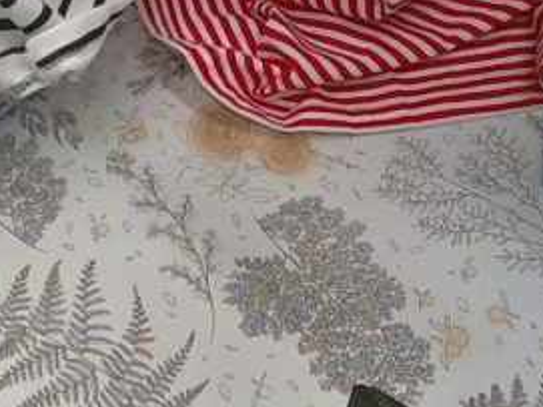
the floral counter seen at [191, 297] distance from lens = 42.9 cm
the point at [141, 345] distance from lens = 41.5 cm
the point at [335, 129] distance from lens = 46.8 cm
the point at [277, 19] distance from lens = 46.9 cm
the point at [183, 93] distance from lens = 48.9 cm
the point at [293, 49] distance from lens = 45.9 cm
